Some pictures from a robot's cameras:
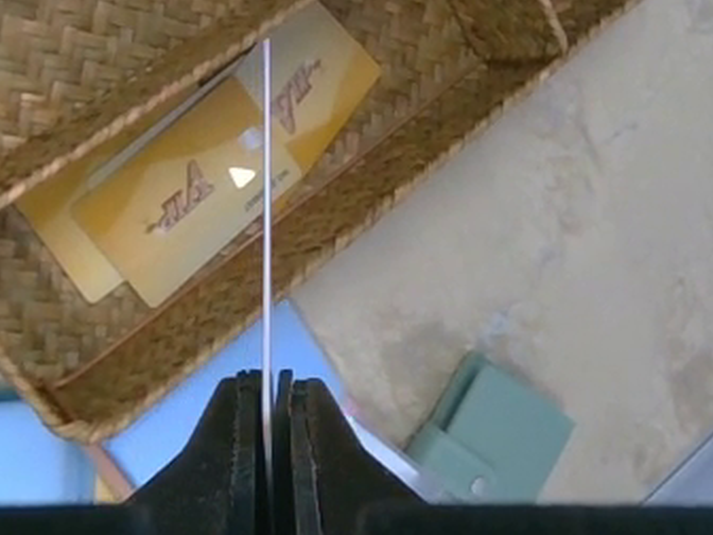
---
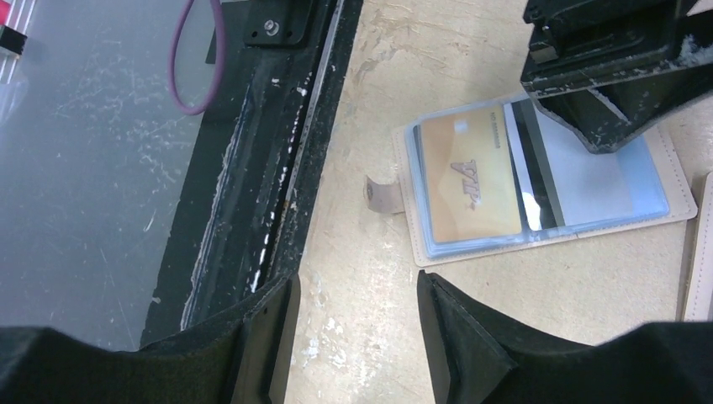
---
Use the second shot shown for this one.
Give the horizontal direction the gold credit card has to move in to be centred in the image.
left

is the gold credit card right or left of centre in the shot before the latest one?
left

